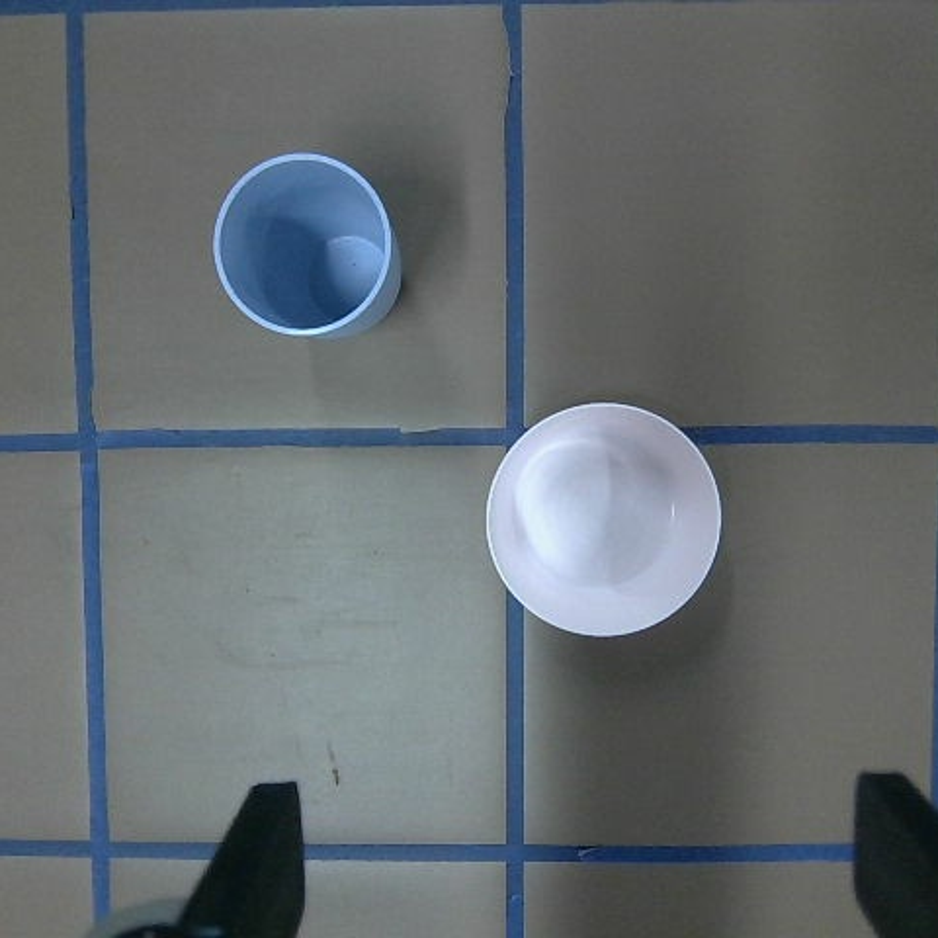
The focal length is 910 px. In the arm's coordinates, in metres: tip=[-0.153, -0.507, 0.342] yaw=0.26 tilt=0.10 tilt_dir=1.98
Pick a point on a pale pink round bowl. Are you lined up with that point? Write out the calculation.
Pale pink round bowl: at (602, 516)
Going straight down, the gripper lands at: (538, 565)
Error right in the picture ≈ 0.036 m
Error up in the picture ≈ 0.027 m
Picture right, in the arm's axes = (cos(yaw), sin(yaw)) = (cos(0.26), sin(0.26)) = (0.966, 0.257)
Picture up, in the arm's axes = (-sin(yaw), cos(yaw)) = (-0.257, 0.966)
Move = error right · picture right + error up · picture up = 0.036 · (0.966, 0.257) + 0.027 · (-0.257, 0.966) = (0.028, 0.035) m
Target = tip + move = (-0.153, -0.507) + (0.028, 0.035) = (-0.125, -0.472) m
Distance to move = √(0.028² + 0.035²) = 0.045 m
Lined up (within 0.02 m)? 0.045 ≥ 0.02, so no
